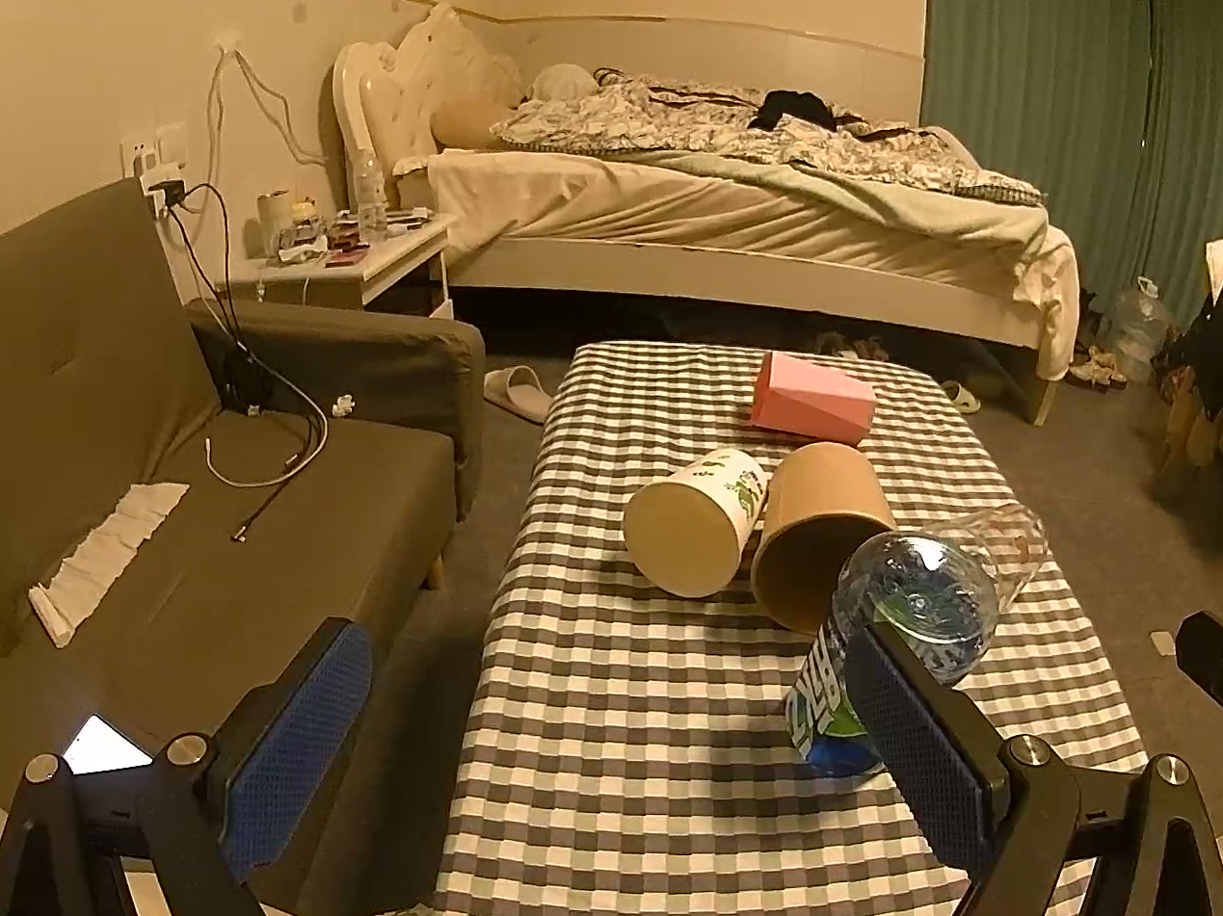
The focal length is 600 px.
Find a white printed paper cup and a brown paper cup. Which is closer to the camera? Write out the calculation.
White printed paper cup: at (689, 522), depth ≈ 31.6 cm
Brown paper cup: at (829, 505), depth ≈ 28.3 cm
Depths: 28.3 < 31.6
Closer to the camera: brown paper cup
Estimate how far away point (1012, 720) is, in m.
0.25
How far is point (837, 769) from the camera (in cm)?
23.8
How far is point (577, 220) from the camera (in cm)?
143.1
